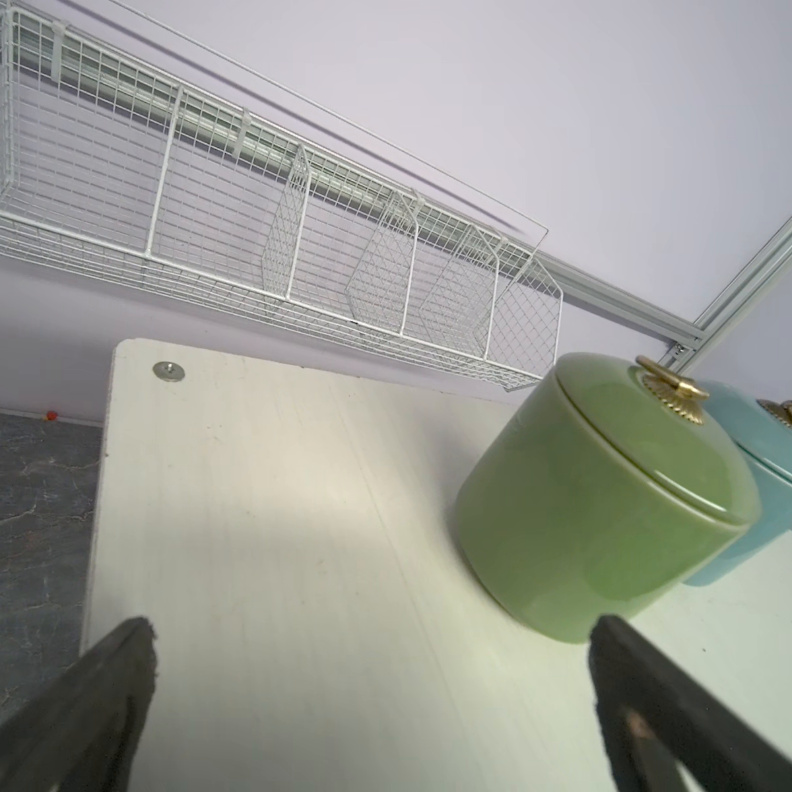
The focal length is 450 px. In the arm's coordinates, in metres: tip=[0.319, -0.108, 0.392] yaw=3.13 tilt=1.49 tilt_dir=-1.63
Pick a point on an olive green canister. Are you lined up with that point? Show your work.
Olive green canister: at (607, 507)
Spot straight below the gripper: (302, 719)
Gap right in the picture ≈ 0.072 m
Gap up in the picture ≈ 0.044 m
Picture right, in the arm's axes = (cos(yaw), sin(yaw)) = (cos(3.13), sin(3.13)) = (-1.000, 0.012)
Picture up, in the arm's axes = (-sin(yaw), cos(yaw)) = (-0.012, -1.000)
Move = gap right × picture right + gap up × picture up = 0.072 × (-1.000, 0.012) + 0.044 × (-0.012, -1.000) = (-0.073, -0.043) m
Target = tip + move = (0.319, -0.108) + (-0.073, -0.043) = (0.246, -0.151) m
Length of the move = √((-0.073)² + (-0.043)²) = 0.085 m
Lined up (within 0.02 m)? 0.085 ≥ 0.02, so no
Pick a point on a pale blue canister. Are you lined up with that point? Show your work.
Pale blue canister: at (785, 473)
Spot straight below the gripper: (302, 719)
Gap right in the picture ≈ 0.180 m
Gap up in the picture ≈ 0.089 m
Picture right, in the arm's axes = (cos(yaw), sin(yaw)) = (cos(3.13), sin(3.13)) = (-1.000, 0.012)
Picture up, in the arm's axes = (-sin(yaw), cos(yaw)) = (-0.012, -1.000)
Move = gap right × picture right + gap up × picture up = 0.180 × (-1.000, 0.012) + 0.089 × (-0.012, -1.000) = (-0.181, -0.087) m
Target = tip + move = (0.319, -0.108) + (-0.181, -0.087) = (0.138, -0.195) m
Length of the move = √((-0.181)² + (-0.087)²) = 0.201 m
Lined up (within 0.02 m)? 0.201 ≥ 0.02, so no
